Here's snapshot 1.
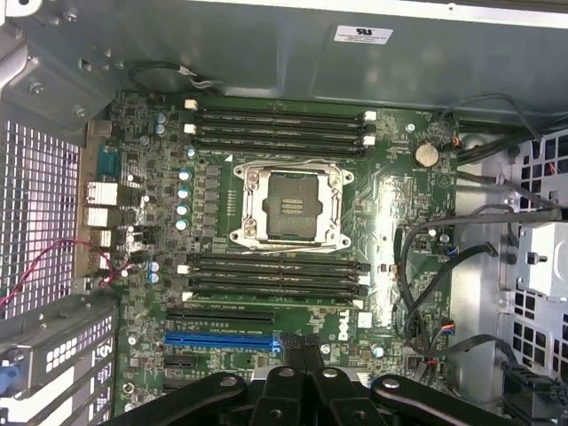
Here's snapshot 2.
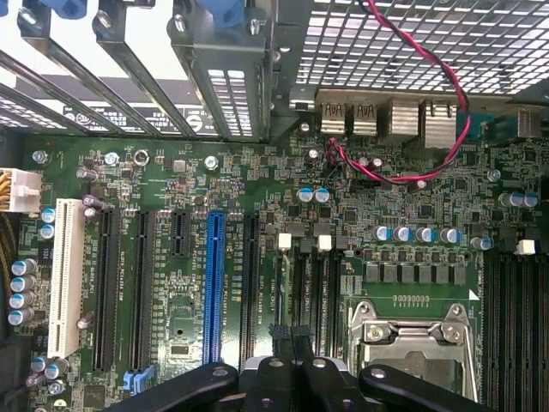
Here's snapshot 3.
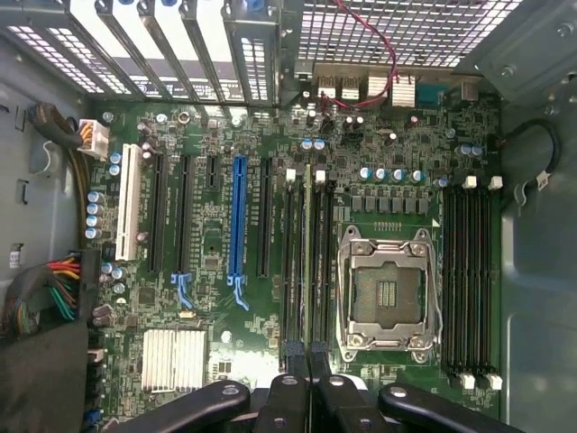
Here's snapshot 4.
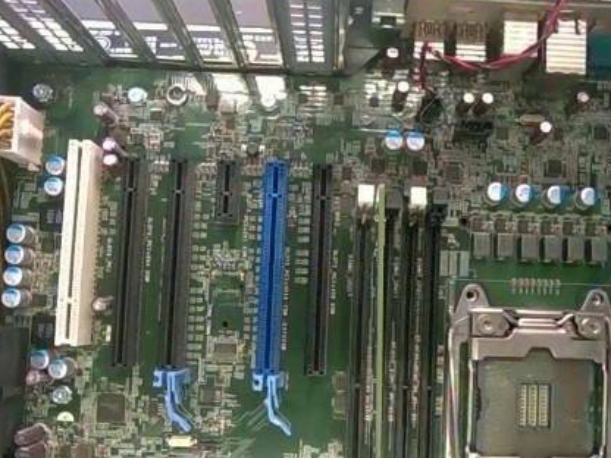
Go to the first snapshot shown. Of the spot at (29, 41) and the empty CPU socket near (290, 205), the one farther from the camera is the empty CPU socket near (290, 205).
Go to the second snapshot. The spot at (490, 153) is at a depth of 8.2 inches.
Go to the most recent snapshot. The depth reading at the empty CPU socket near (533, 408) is 9.5 inches.
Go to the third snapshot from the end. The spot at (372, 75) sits 6.1 inches from the camera.
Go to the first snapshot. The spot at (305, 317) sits 12.0 inches from the camera.
